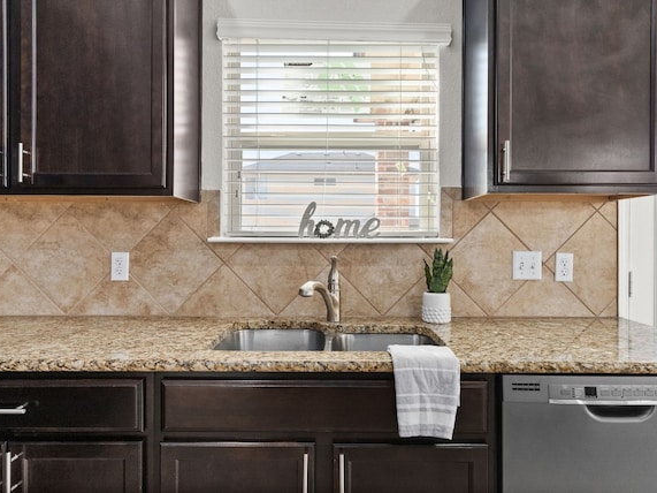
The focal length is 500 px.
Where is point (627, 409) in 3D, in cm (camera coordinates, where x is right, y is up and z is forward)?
(81, -44, 135)

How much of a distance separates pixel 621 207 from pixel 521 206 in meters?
0.41

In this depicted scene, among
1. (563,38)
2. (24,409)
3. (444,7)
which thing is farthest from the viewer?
(444,7)

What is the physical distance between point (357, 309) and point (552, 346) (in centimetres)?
80

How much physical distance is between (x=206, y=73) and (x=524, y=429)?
5.70 ft

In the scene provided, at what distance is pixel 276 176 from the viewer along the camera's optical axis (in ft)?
6.85

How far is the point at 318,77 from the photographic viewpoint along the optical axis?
207 cm

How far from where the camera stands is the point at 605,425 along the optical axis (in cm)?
132

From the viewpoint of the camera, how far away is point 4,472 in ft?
4.39

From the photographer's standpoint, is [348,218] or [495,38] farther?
[348,218]

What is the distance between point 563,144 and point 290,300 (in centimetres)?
117

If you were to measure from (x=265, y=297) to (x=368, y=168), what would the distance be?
69cm

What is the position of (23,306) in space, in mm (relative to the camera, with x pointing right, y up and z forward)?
(-1251, -248, 2065)

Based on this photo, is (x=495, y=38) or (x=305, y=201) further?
(x=305, y=201)

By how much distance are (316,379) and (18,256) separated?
147 centimetres

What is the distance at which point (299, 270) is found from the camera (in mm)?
2070

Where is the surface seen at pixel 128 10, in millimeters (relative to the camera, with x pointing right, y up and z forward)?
(-667, 784, 1672)

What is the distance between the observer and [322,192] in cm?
209

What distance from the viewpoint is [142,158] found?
1679 millimetres

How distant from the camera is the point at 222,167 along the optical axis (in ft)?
6.79

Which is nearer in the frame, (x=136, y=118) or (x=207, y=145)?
(x=136, y=118)

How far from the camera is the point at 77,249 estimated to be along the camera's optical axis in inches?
81.3

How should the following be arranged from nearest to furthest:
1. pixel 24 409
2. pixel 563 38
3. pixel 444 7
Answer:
pixel 24 409, pixel 563 38, pixel 444 7
